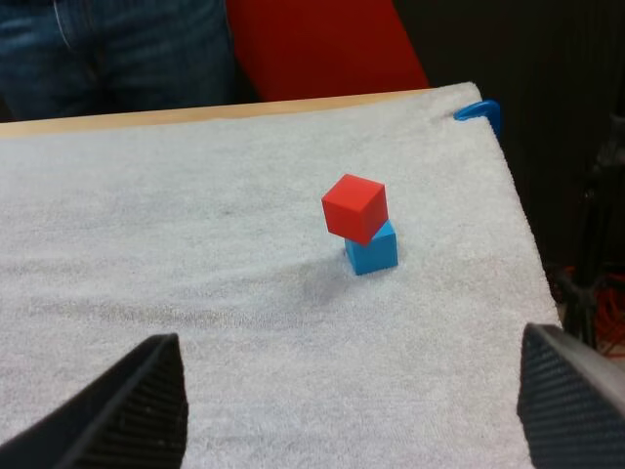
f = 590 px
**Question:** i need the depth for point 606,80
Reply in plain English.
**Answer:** It's 97.9 cm away.

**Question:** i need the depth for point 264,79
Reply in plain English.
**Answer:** It's 99.2 cm away.

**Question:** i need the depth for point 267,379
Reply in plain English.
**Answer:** It's 46.1 cm away.

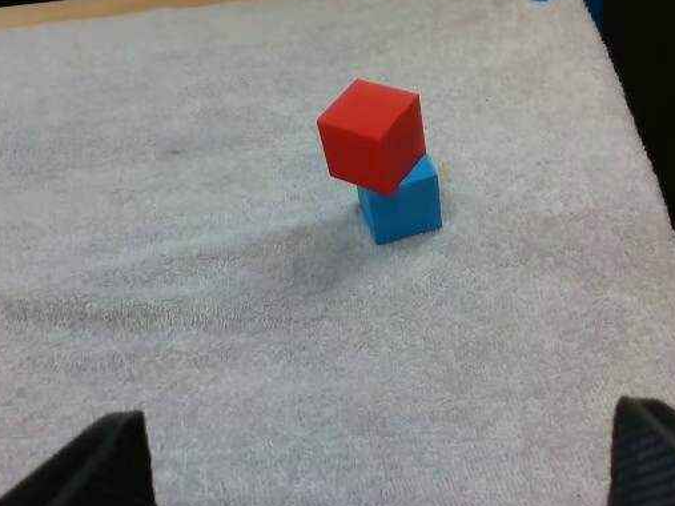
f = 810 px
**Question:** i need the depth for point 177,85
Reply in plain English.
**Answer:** It's 60.8 cm away.

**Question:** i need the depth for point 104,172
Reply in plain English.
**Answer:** It's 54.2 cm away.

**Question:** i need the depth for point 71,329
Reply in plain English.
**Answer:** It's 44.5 cm away.

